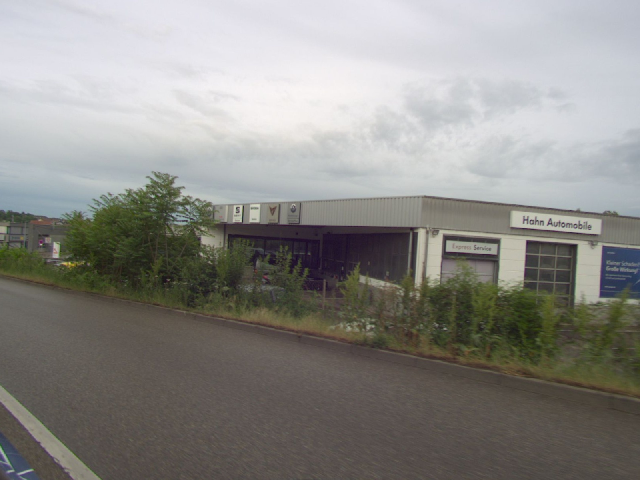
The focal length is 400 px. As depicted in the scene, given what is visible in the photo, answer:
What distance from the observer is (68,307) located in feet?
32.5

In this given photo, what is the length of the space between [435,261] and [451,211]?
2352mm

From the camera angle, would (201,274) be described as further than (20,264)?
No

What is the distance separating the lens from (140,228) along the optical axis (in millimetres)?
13221

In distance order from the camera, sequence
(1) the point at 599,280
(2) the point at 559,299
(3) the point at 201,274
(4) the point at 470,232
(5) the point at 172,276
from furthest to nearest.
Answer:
(1) the point at 599,280 > (4) the point at 470,232 > (5) the point at 172,276 > (3) the point at 201,274 > (2) the point at 559,299

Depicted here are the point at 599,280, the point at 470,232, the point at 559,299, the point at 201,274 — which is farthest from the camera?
the point at 599,280

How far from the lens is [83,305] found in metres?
10.4

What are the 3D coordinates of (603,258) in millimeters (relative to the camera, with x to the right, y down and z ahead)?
(14360, 919, 20668)

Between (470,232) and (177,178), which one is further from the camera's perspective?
(470,232)

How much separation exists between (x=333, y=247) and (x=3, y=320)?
24.1 metres

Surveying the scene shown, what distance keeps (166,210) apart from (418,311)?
1191 cm

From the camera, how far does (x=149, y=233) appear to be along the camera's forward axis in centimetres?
1187

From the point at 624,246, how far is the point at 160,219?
22.5m

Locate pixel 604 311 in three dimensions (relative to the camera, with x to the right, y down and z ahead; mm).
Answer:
(3727, 910, 5338)

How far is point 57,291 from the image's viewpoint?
13741 mm

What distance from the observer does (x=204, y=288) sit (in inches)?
394

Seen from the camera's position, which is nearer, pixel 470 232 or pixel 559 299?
pixel 559 299

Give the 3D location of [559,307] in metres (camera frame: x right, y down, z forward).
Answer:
(3.35, 0.92, 5.68)

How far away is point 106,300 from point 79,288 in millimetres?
2900

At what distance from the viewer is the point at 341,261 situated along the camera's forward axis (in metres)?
28.5

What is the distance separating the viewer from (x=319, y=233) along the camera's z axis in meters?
34.6

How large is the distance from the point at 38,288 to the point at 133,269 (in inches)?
195

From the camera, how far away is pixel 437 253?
18.2m
